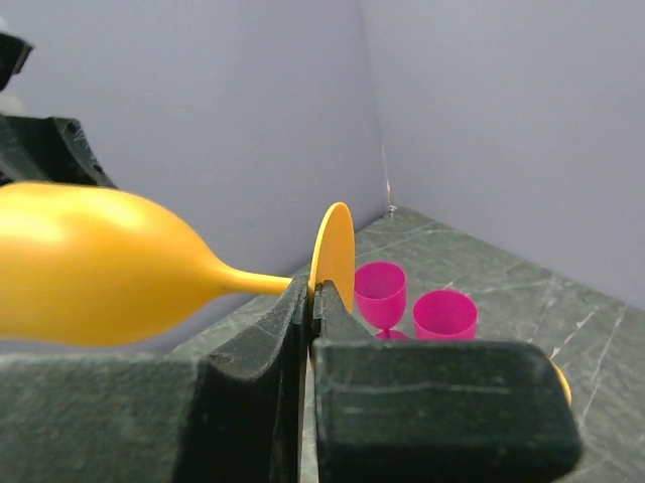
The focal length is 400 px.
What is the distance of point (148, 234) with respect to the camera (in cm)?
17.1

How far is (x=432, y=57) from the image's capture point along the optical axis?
72.9 cm

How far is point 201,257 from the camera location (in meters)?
0.18

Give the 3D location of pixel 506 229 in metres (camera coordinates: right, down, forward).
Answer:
(0.360, -0.018, 0.805)

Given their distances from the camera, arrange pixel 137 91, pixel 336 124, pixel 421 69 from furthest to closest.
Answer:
1. pixel 336 124
2. pixel 421 69
3. pixel 137 91

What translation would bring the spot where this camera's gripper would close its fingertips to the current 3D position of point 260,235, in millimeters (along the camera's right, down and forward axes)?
(-147, -23, 709)

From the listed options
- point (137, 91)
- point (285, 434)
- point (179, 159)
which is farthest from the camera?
point (179, 159)

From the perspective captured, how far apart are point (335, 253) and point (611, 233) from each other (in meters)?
0.65

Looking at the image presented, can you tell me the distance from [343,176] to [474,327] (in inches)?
20.78

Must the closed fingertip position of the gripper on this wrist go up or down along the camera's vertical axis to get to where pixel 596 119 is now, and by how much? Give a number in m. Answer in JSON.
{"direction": "up", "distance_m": 0.189}

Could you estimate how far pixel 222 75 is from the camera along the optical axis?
68.0 centimetres

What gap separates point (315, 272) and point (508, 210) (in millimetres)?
731

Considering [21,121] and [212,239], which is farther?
[212,239]

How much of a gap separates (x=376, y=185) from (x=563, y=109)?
48.9cm

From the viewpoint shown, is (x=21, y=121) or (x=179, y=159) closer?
(x=21, y=121)

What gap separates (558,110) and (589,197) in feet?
0.50

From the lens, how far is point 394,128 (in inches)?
35.75

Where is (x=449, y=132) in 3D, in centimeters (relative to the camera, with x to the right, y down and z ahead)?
(24.0, -21.3, 79.0)

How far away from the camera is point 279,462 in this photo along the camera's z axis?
71 mm

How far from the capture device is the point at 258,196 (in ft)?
2.68

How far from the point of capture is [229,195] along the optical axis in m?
0.78

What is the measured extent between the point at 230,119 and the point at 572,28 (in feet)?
1.80

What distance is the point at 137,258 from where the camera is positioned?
6.48 inches

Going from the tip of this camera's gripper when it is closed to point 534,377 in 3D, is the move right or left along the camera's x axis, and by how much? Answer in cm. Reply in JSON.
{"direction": "right", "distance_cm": 2.1}

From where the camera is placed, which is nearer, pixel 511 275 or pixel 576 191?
pixel 576 191

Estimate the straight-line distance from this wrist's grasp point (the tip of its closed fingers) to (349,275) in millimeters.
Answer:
50

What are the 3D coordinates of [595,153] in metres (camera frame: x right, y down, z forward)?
(0.399, -0.129, 0.591)
